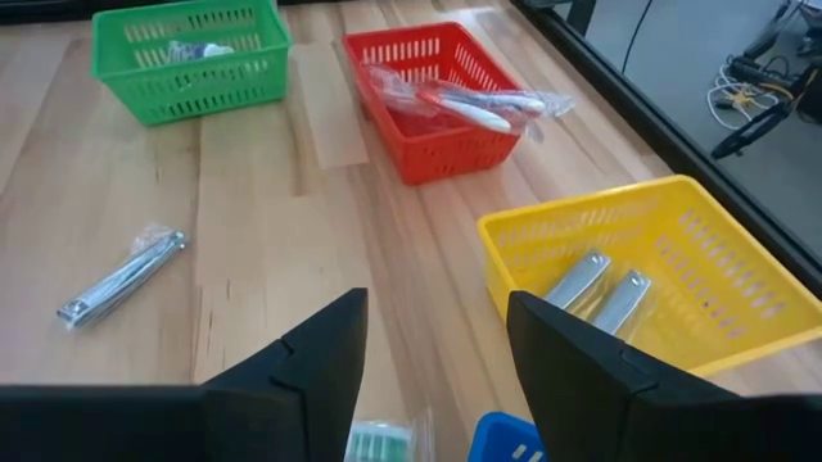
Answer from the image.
Getting the fingertips onto the yellow basket at (728,312) requires moving 18.1 centimetres to the right, 7.5 centimetres down and 12.0 centimetres forward.
The gripper is lined up with the green basket at (167,90) once it moves 20.8 centimetres to the left and 4.7 centimetres up.
To be level with the red basket at (429,51), the gripper must still advance 33.4 centimetres.
The approach-axis offset between the TCP and the green basket at (167,90) is 26.2 centimetres.
Aiming the end effector at the red basket at (429,51) requires, in the camera image, a move up.
